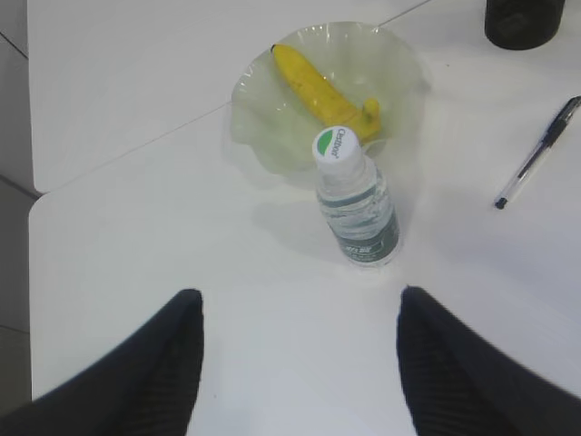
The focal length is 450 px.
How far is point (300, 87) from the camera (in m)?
0.528
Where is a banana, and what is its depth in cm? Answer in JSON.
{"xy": [318, 94], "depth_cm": 51.2}
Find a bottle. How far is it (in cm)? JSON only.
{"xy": [358, 209], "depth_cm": 34.1}
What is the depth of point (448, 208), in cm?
44.8
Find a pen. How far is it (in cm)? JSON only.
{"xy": [559, 123], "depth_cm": 45.1}
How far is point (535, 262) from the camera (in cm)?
40.0
